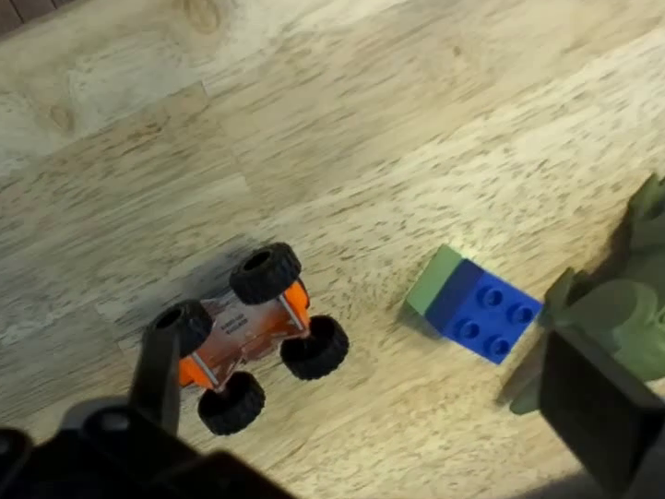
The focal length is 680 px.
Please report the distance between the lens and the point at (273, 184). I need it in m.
0.28 m
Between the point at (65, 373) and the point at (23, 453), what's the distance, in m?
0.20 m
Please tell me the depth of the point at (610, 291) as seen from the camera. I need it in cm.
31 cm
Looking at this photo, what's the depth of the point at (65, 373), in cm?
28 cm
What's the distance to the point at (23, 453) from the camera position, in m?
0.10 m
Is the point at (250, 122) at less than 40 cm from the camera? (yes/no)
yes
